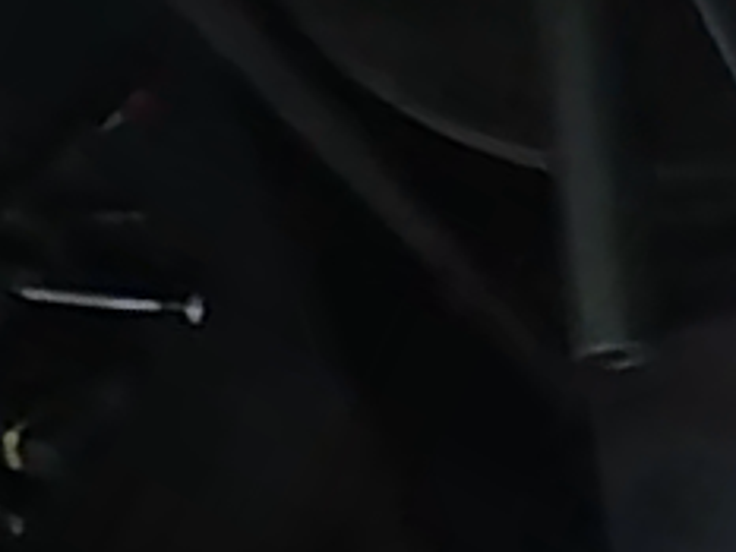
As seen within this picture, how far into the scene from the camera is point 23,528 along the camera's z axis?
796 millimetres

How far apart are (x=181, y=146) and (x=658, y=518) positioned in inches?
16.64

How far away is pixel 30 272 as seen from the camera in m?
0.874

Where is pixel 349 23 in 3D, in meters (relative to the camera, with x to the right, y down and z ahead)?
(-0.005, -0.071, 0.513)

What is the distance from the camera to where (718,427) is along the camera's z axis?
113.7 cm

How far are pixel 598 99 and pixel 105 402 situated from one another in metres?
0.402

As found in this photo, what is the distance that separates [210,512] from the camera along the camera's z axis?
2.609ft

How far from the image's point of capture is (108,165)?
2.967ft

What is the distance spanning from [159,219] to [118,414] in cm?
11.2

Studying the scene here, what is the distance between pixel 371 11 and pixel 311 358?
0.374 m

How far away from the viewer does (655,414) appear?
3.678ft

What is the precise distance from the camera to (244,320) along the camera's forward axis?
0.873 meters

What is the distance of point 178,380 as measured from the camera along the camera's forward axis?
0.843 metres

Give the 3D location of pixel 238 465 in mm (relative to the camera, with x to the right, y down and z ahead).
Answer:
(-57, 85, 818)

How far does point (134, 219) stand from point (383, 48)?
1.294ft

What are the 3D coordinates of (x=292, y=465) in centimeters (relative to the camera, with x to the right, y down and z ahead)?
(-3.4, 8.6, 82.6)

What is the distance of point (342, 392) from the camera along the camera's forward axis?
0.868 meters
